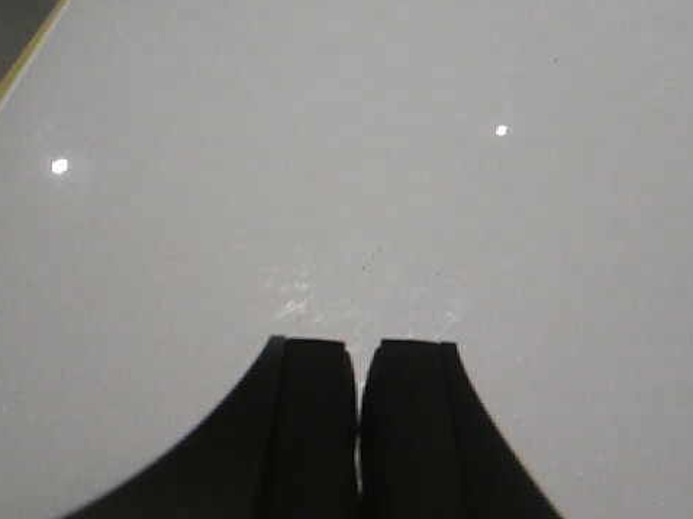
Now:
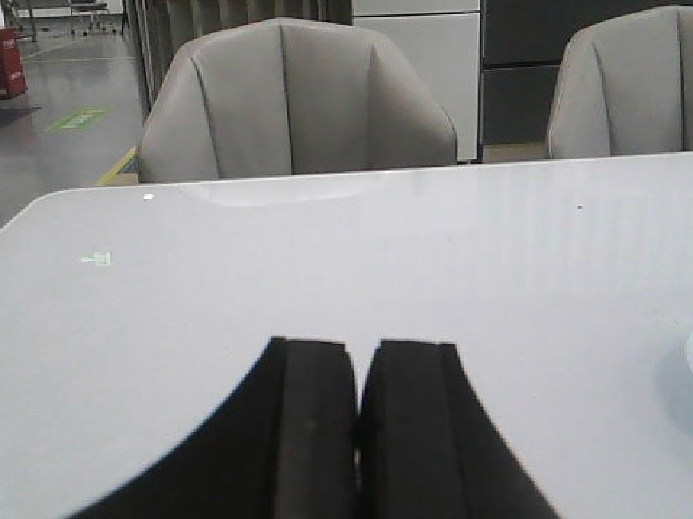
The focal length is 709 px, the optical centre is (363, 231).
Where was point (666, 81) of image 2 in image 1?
out of view
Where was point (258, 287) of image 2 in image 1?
[337, 131]
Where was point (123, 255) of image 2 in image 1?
[186, 76]
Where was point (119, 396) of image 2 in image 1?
[200, 283]
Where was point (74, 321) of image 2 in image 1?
[144, 172]
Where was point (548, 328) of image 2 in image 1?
[672, 206]
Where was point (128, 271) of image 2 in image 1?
[193, 101]
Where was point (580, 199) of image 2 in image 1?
out of view
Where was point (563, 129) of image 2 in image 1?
out of view
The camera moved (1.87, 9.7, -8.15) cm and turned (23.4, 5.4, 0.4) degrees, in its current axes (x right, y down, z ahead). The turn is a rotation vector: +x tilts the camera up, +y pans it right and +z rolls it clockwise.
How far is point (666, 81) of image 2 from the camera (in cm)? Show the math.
Match in image 1: out of view, so can't triangulate
Depth by eye: about 110.3 cm
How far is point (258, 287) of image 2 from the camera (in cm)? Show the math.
Match in image 1: (337, 131)
Lens distortion: small
Corrected for the turn = (337, 131) rotated by (-23.4, -5.4, -0.4) degrees = (267, 427)
Disparity in y = 427 - 287 = 140 px
Pixels from centre = 427 - 231 = 196 px
Depth = (focal length * move down - pixels from centre * move ahead) / disparity = (709 * 9.7 - 196 * (-8.15)) / 140 = (6877.3 - (-1597.4)) / 140 = 8474.7 / 140 = 60.5 cm
